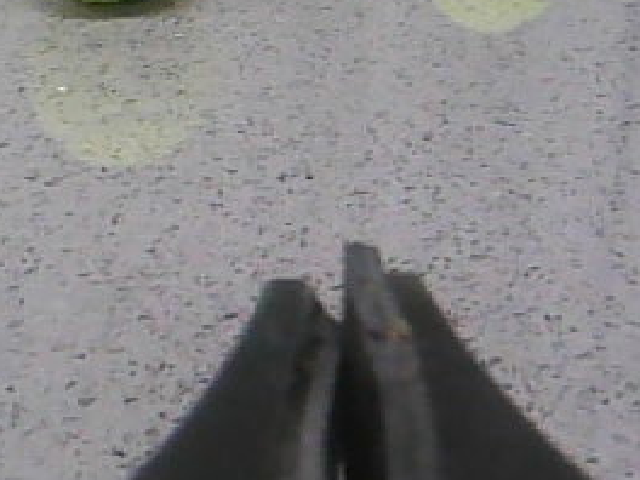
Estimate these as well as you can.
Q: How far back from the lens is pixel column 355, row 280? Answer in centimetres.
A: 12.1
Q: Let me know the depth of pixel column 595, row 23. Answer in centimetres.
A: 40.0
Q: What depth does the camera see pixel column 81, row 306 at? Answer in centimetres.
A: 27.3
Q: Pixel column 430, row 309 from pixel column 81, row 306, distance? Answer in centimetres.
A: 17.2
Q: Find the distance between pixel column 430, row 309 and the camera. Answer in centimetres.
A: 11.3
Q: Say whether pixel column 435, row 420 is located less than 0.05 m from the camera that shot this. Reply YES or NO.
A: NO
